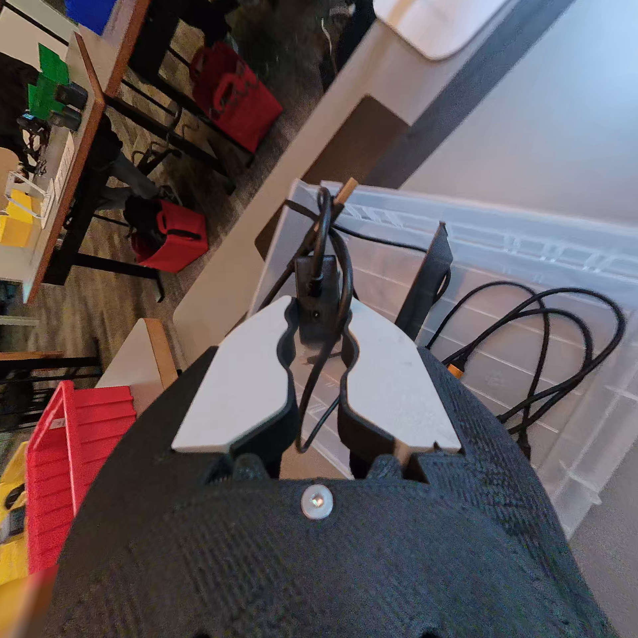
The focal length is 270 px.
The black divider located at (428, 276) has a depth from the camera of 9in.
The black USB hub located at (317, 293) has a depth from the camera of 5in.
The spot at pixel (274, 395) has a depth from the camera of 3in.
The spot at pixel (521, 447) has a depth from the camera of 9in.
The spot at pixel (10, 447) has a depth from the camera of 160in.
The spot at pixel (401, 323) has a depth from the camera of 9in.
